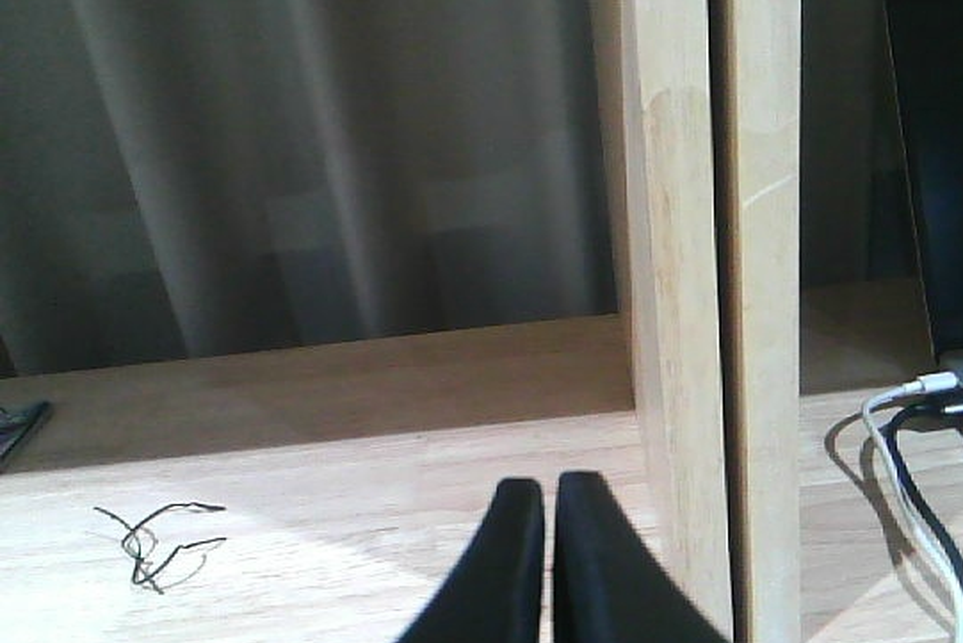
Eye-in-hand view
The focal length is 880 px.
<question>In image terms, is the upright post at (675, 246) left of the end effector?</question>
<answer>no</answer>
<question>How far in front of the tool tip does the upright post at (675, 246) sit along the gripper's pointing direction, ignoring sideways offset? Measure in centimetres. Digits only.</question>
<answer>13.5</answer>
